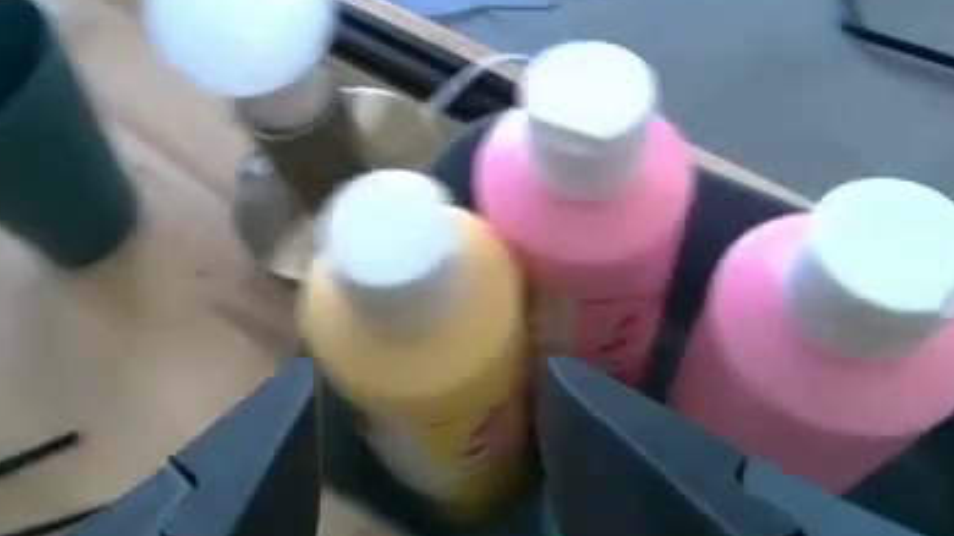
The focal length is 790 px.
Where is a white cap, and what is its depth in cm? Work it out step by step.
Position in the image: (886, 265)
Edges: (854, 355), (920, 186)
Apparent size = √((920 - 854)² + (355 - 186)²) = 181 px
True size ≈ 3.2 cm
Depth = focal length · true size / apparent size = 790 · 3.2 / 181 = 14.0 cm
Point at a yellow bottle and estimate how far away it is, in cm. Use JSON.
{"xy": [409, 299], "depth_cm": 15.3}
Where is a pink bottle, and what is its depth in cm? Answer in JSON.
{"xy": [837, 346], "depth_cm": 14.5}
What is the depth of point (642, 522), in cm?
7.5
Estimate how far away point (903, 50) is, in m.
1.315
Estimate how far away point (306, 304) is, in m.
0.182
